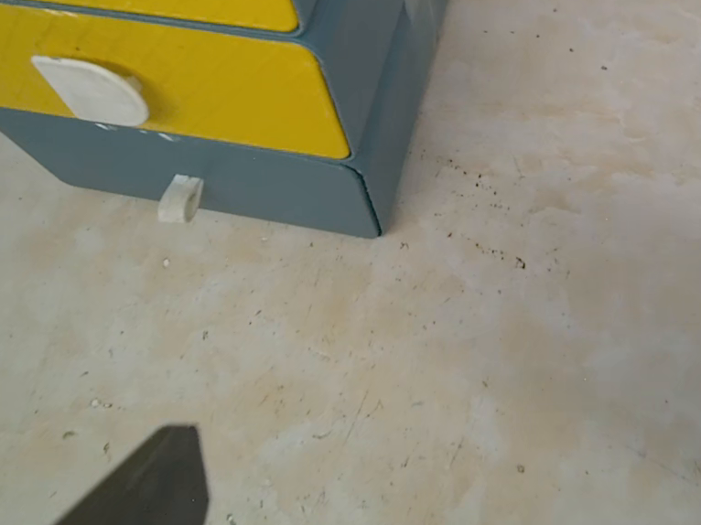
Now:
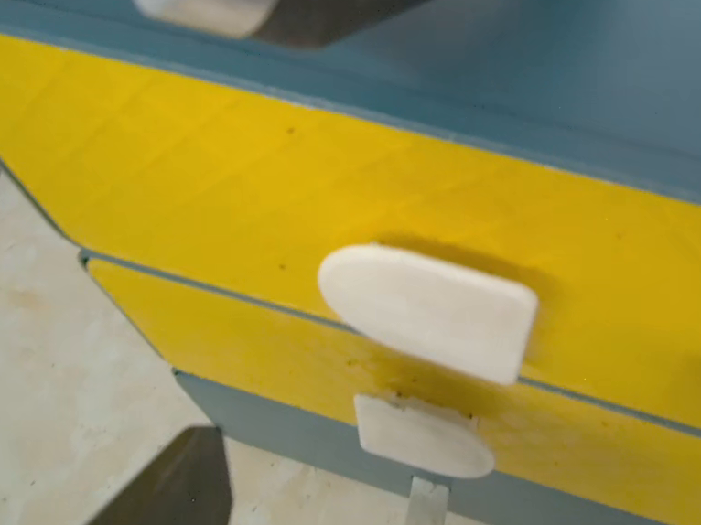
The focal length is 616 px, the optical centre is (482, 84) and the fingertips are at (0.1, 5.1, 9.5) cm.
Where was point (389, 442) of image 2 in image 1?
[81, 101]
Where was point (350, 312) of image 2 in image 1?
out of view
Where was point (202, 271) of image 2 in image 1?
out of view
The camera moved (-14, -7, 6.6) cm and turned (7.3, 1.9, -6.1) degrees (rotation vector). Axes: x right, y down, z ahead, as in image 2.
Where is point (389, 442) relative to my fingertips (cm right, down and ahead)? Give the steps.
Match in image 1: (81, 101)
Lens distortion: small
Corrected for the turn = (81, 101) rotated by (-7.3, -1.9, 6.1) degrees = (44, 136)
Shift in x = 44 - 389 = -345 px
Pixels from centre = 44 - 482 = -438 px
Depth = (focal length * move right - pixels from centre * move ahead) / shift = (616 * (-14) - (-438) * 6.6) / (-345) = (-8624 - (-2890.8)) / (-345) = -5733.2 / (-345) = 16.6 cm
Right of the camera ≈ -2.5 cm
Down from the camera ≈ 9.0 cm
Offset = (right, down, depth) - fingertips = (-2.5, 9.0, 16.6) - (0.1, 5.1, 9.5) = (-2.6, 3.9, 7.1) cm
Between the fingers? no
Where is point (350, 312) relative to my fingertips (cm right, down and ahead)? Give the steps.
Match in image 1: out of view, so can't triangulate
Depth by eye ≈ 11.2 cm
Right of the camera ≈ -2.4 cm
Down from the camera ≈ 3.8 cm
Offset = (right, down, depth) - fingertips = (-2.4, 3.8, 11.2) - (0.1, 5.1, 9.5) = (-2.5, -1.3, 1.7) cm
Between the fingers? no
